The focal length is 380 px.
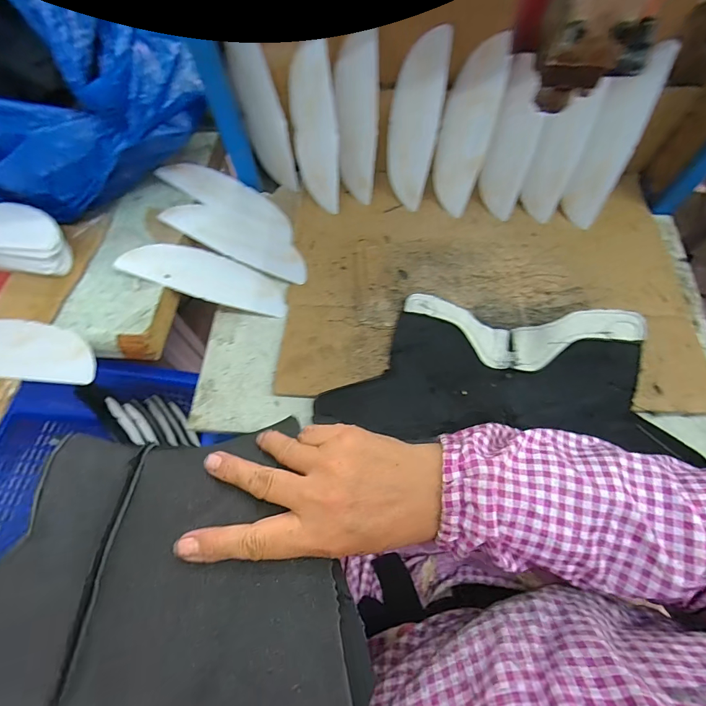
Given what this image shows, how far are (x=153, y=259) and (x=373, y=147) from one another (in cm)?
33.4

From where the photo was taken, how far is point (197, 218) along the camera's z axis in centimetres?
53.6

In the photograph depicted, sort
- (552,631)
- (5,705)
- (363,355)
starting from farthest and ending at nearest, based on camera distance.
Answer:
(363,355) > (552,631) > (5,705)

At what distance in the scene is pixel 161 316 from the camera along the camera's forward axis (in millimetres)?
475

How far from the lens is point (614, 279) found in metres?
0.522

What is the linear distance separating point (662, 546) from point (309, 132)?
57.9 centimetres

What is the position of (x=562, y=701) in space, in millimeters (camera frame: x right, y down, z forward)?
(101, 168, 181)

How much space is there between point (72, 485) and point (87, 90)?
43.8cm

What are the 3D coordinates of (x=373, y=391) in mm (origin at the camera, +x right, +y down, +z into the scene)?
(24, 46, 448)

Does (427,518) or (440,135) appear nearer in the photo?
(427,518)

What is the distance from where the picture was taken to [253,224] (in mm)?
555

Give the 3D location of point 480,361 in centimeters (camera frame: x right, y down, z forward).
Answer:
(15.3, 1.0, 45.2)

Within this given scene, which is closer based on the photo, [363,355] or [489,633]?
[489,633]

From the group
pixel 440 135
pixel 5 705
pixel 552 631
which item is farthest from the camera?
pixel 440 135

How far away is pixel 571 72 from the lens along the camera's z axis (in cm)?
20.6

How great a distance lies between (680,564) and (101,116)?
26.18 inches

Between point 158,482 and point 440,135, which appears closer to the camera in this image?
point 158,482

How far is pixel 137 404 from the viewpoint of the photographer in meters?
0.610

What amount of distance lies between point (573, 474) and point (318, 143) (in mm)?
513

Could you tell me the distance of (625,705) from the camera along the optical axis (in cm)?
17.4

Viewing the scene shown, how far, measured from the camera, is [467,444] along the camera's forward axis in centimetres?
24.2

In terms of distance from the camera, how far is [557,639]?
21.5 cm

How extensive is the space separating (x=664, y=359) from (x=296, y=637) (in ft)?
1.677
